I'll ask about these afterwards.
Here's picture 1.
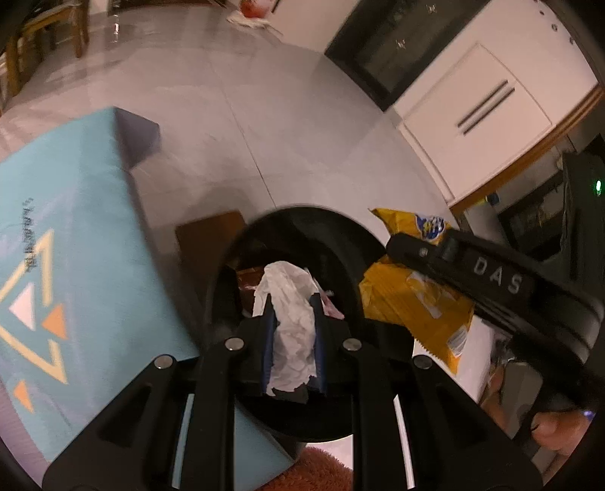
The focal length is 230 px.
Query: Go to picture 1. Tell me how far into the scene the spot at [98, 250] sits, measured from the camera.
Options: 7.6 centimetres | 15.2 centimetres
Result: 15.2 centimetres
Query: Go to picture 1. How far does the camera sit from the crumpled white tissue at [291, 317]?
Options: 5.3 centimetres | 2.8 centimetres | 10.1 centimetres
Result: 10.1 centimetres
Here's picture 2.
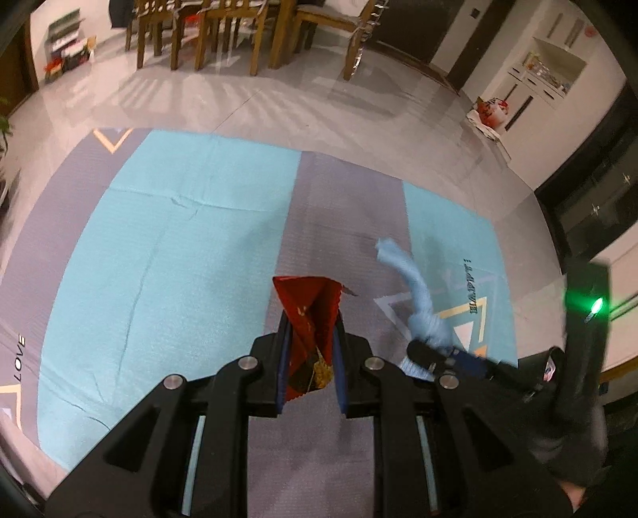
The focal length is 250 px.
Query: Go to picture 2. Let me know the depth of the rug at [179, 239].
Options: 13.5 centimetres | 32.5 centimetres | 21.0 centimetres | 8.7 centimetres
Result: 21.0 centimetres
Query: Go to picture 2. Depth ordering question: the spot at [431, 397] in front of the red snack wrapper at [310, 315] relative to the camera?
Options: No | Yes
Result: Yes
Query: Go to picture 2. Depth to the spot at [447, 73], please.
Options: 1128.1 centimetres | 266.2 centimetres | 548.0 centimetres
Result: 266.2 centimetres
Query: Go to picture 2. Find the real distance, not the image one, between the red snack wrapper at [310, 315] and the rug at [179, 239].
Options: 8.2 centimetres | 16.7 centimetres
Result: 16.7 centimetres
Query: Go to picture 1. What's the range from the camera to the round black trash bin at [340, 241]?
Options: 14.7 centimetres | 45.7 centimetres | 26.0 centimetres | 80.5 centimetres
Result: 26.0 centimetres
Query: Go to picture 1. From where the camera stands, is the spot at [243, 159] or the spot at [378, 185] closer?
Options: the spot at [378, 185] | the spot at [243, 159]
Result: the spot at [243, 159]
